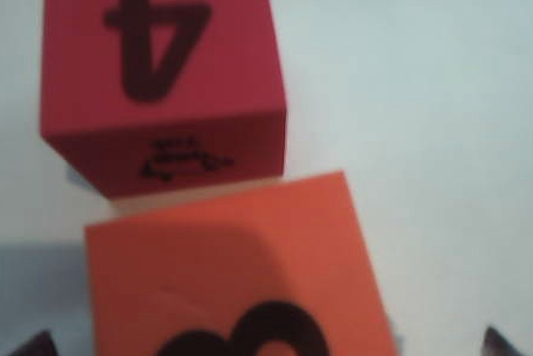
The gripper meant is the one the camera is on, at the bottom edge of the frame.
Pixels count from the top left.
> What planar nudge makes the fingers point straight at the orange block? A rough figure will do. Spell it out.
six millimetres to the left and five millimetres up
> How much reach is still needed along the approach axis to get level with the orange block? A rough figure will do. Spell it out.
five millimetres
